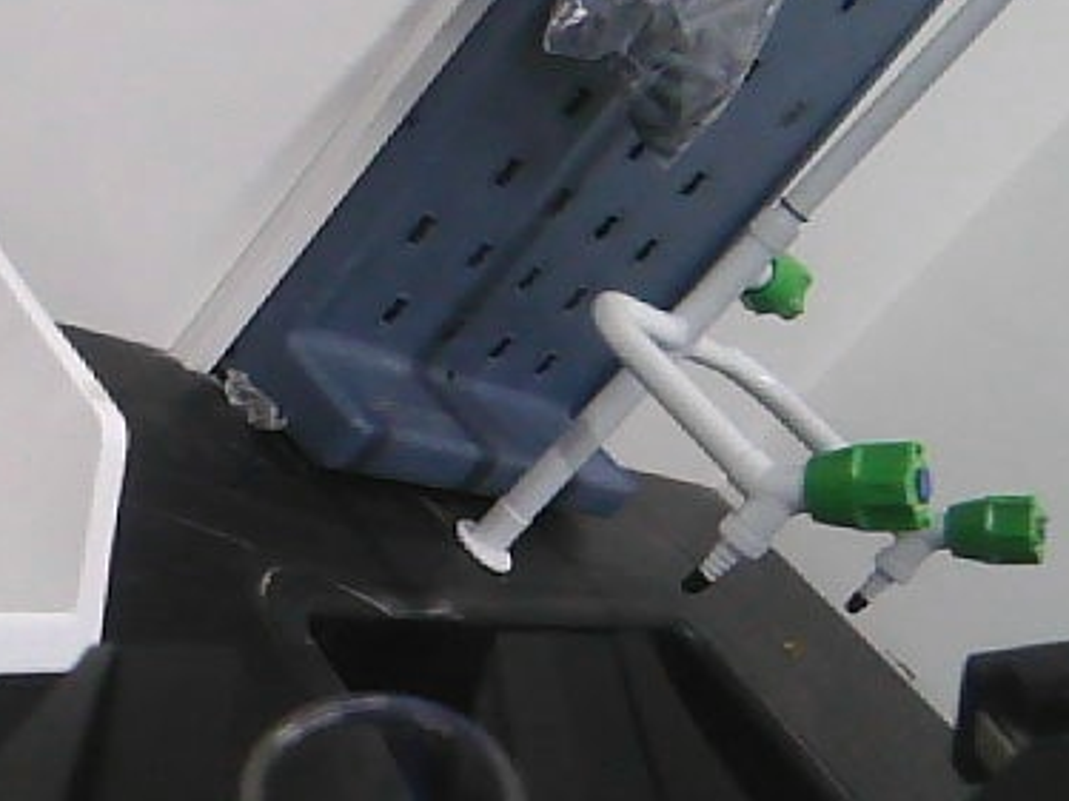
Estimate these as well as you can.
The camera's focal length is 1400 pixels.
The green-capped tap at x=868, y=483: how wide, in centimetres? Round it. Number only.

5

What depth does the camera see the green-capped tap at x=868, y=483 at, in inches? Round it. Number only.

25

